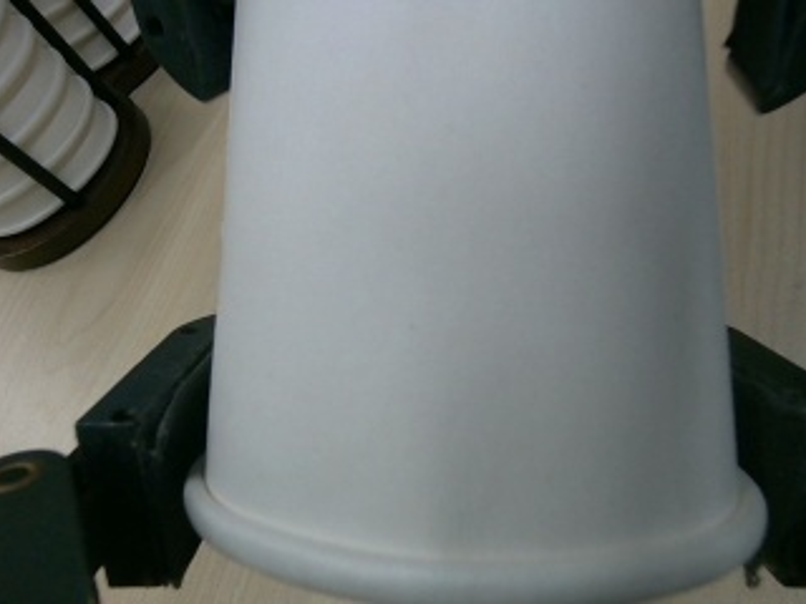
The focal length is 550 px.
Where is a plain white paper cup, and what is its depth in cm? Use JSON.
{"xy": [474, 290], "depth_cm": 5.0}
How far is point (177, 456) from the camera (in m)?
0.069
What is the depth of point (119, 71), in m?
0.288
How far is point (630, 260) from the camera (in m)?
0.052
